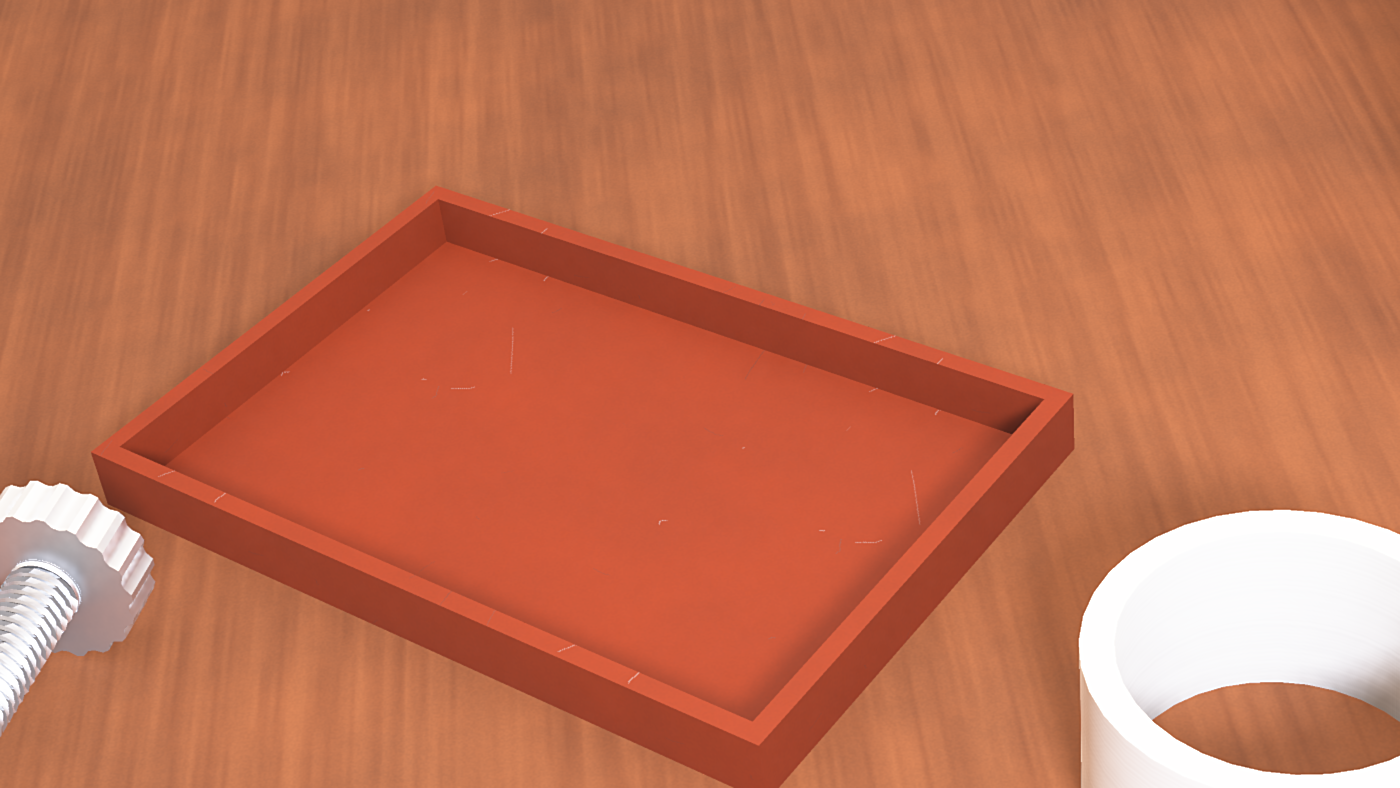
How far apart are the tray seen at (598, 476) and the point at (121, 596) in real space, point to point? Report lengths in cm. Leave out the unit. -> 13
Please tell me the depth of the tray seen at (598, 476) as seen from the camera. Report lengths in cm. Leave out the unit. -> 69
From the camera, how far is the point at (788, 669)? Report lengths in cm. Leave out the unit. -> 62
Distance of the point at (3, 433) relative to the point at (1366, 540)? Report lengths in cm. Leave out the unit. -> 39
